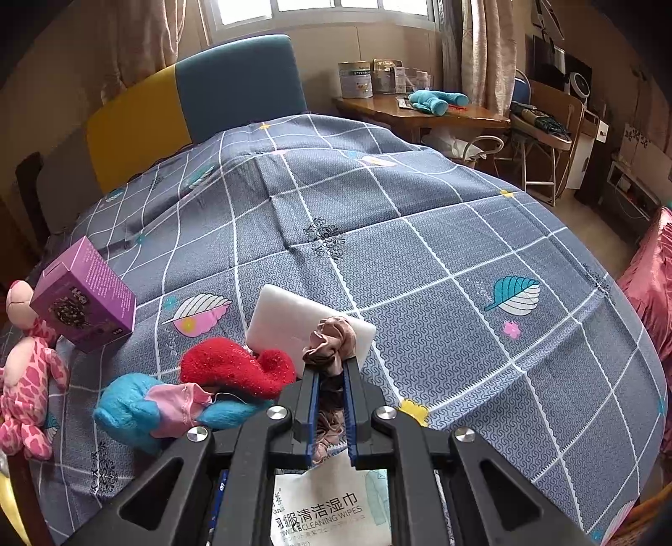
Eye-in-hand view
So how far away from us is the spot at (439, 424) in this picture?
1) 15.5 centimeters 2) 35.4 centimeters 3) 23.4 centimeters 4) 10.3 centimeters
1
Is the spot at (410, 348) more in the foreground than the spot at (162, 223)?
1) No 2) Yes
2
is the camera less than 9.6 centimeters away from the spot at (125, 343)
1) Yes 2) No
2
